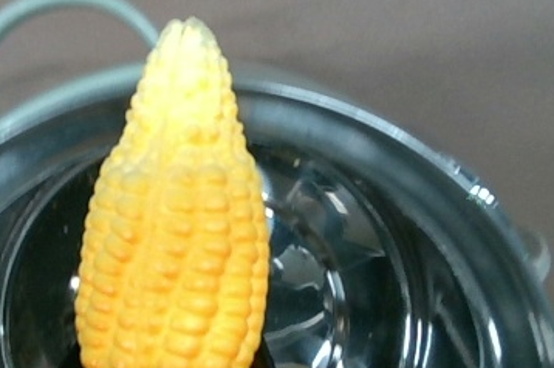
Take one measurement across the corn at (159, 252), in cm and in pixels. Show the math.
Physical size ≈ 3.7 cm
Opposite edges: (82, 249), (267, 258)
Size in the image = √((267 − 82)² + (258 − 249)²) = 185 px
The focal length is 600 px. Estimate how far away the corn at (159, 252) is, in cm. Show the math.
Depth = focal length × physical size / size in the image = 600 × 3.7 / 185 = 12.0 cm
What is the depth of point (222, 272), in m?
0.115
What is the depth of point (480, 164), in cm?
31.2
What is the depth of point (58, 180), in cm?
17.8
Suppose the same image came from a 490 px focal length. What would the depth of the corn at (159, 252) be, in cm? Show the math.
Depth = focal length × physical size / size in the image = 490 × 3.7 / 185 = 9.8 cm
